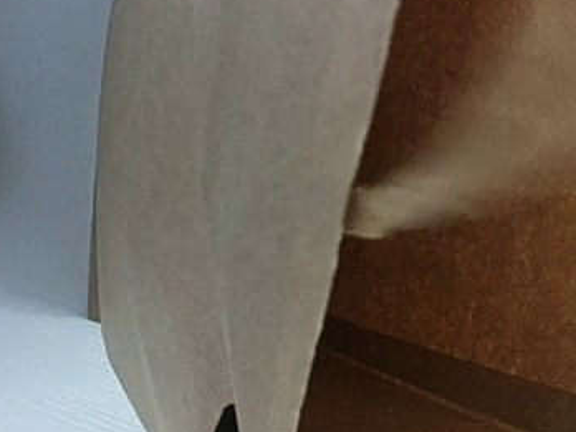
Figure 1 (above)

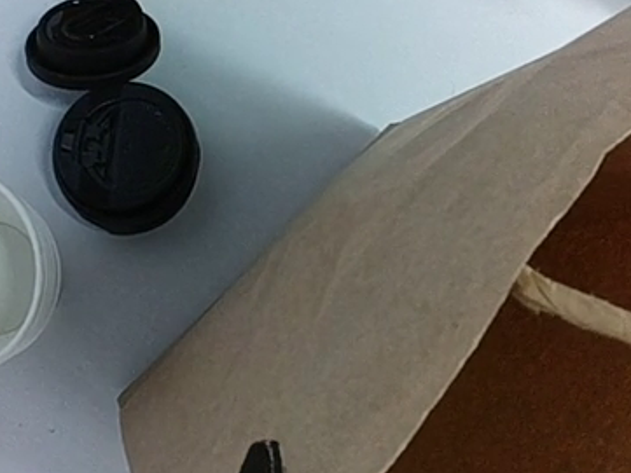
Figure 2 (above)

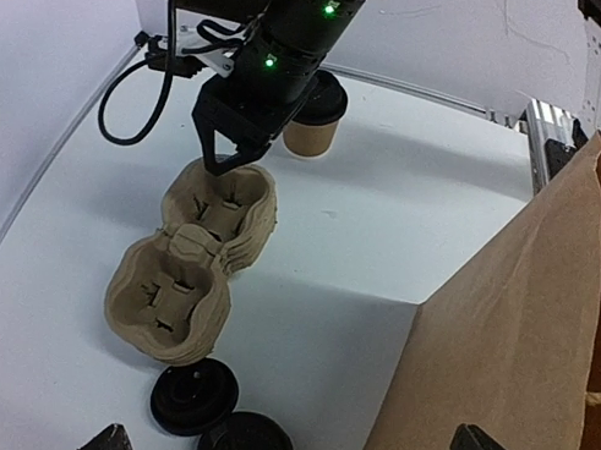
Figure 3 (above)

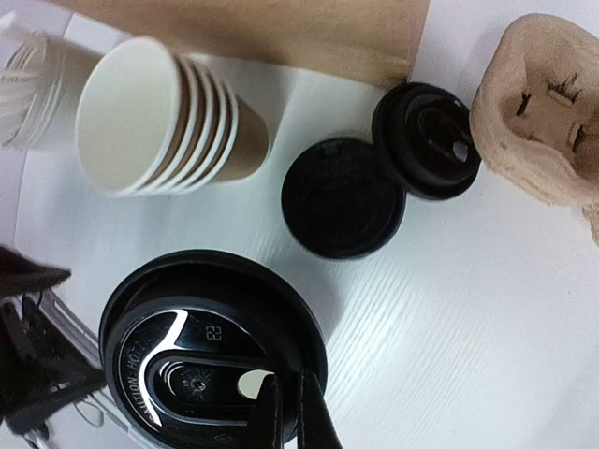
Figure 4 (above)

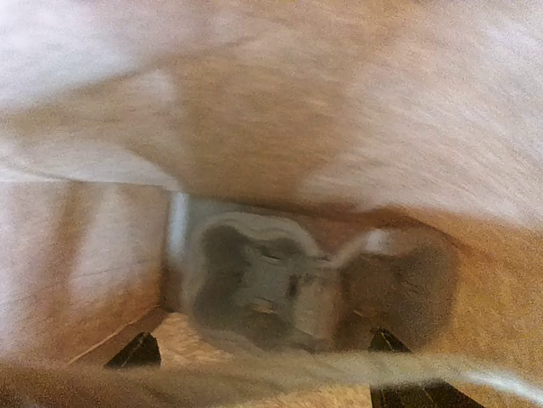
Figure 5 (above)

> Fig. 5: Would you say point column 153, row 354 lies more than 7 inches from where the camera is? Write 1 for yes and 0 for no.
0
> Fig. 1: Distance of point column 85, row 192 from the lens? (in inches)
It's 13.0 inches away.
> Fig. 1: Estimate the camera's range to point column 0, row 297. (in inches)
12.1 inches, roughly.
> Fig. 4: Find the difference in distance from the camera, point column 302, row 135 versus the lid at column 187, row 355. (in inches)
That's about 6.8 inches.
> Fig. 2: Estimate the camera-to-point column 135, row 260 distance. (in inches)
I'd say 14.4 inches.
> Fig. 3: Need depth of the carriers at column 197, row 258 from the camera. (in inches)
I'd estimate 14.6 inches.
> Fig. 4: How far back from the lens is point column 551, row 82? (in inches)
Its depth is about 6.0 inches.
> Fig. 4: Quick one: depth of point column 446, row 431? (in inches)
Depth: 9.4 inches.
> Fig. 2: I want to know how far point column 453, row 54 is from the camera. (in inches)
Roughly 17.8 inches.
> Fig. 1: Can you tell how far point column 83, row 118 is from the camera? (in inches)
It's about 12.9 inches away.
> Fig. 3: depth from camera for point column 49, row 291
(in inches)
Estimated at 17.1 inches.
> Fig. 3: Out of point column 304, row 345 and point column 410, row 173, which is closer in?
Point column 304, row 345 is nearer.
